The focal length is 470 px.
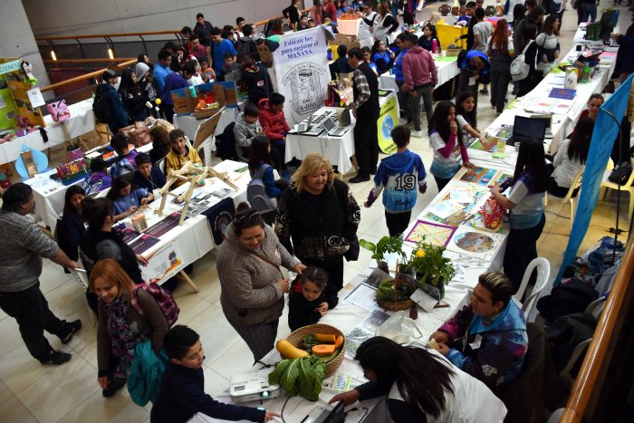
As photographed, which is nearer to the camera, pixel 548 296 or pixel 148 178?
pixel 548 296

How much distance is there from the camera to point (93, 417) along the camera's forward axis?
10.9 feet

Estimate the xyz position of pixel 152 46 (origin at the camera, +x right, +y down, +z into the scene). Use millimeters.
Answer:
(-4227, -4238, 12000)

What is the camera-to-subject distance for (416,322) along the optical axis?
2.77 metres

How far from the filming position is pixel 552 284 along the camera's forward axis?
4012 millimetres

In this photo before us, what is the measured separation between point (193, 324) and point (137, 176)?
5.17 ft

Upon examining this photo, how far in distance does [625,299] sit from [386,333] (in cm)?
115

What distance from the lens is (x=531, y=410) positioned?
2293 millimetres

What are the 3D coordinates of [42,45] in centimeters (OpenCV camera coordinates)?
(-849, -512, 1442)

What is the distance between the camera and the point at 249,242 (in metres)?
2.60

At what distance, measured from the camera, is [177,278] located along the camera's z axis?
181 inches

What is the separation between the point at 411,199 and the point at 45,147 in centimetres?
581

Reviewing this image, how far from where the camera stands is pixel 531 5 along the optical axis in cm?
850

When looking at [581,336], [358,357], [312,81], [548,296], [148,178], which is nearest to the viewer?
[358,357]

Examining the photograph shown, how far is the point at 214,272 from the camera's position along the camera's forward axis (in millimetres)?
4730

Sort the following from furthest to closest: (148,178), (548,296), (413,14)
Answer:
(413,14) → (148,178) → (548,296)

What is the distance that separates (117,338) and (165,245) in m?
1.22

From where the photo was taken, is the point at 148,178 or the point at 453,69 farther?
the point at 453,69

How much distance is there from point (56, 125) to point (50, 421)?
5.09 meters

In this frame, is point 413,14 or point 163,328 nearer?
point 163,328

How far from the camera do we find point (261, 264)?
272cm

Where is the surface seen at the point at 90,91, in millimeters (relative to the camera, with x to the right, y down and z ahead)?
(-3980, -2113, 8188)

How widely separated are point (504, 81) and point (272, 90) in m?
3.57
